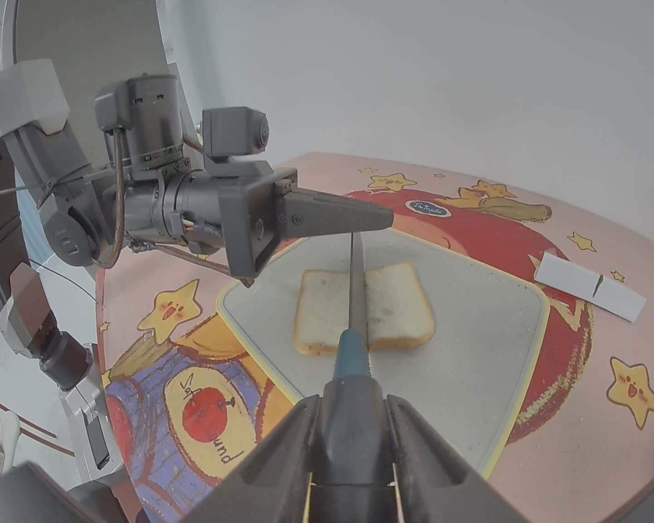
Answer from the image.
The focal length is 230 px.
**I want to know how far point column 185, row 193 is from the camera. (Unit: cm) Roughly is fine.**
approx. 14 cm

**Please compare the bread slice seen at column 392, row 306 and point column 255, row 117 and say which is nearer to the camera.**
point column 255, row 117

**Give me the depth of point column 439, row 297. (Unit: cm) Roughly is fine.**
approx. 18 cm

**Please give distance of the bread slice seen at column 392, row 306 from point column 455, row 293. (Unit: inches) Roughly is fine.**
approx. 2 in

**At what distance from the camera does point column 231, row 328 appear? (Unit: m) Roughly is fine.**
approx. 0.20 m

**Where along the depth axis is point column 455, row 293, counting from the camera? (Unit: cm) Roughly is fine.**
approx. 18 cm

